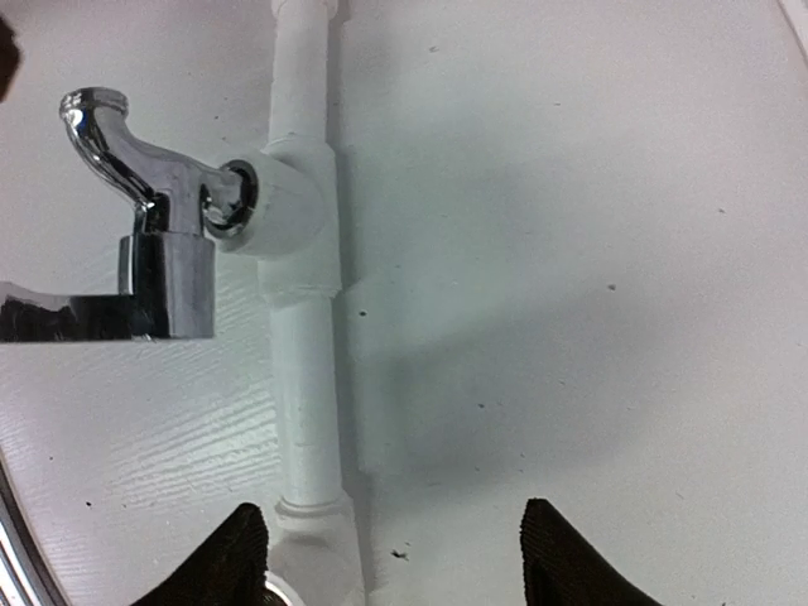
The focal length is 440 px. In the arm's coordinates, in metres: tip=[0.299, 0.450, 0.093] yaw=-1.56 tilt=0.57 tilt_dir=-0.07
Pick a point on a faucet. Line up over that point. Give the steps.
Faucet: at (181, 196)
Spot straight below the gripper: (389, 439)
Error right in the image ≈ -0.060 m
Error up in the image ≈ 0.082 m
Image right, in the arm's axes = (cos(yaw), sin(yaw)) = (cos(-1.56), sin(-1.56)) = (0.011, -1.000)
Image up, in the arm's axes = (-sin(yaw), cos(yaw)) = (1.000, 0.011)
Move = error right × image right + error up × image up = -0.060 × (0.011, -1.000) + 0.082 × (1.000, 0.011) = (0.081, 0.061) m
Target = tip + move = (0.299, 0.450) + (0.081, 0.061) = (0.380, 0.511) m
Length of the move = √(0.081² + 0.061²) = 0.101 m
Lined up before the move (within 0.02 m)? 0.101 ≥ 0.02, so no
